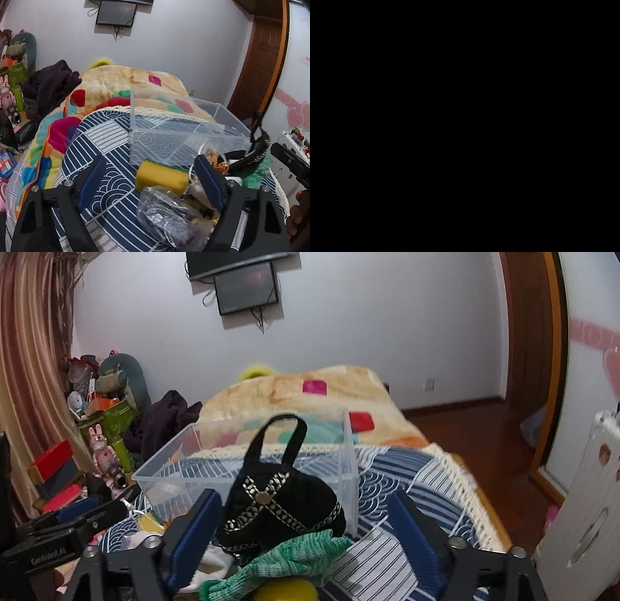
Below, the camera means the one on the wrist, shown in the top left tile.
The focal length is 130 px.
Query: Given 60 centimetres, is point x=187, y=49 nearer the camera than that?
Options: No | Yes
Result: No
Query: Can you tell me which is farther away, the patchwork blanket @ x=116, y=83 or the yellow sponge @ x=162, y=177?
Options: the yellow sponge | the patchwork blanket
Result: the patchwork blanket
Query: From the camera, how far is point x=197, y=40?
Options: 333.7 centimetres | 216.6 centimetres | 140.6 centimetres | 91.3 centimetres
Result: 140.6 centimetres
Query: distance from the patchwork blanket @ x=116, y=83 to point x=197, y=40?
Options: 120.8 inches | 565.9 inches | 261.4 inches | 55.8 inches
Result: 55.8 inches
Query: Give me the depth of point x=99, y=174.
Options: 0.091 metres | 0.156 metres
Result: 0.091 metres
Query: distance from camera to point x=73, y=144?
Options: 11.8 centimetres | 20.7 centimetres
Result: 20.7 centimetres
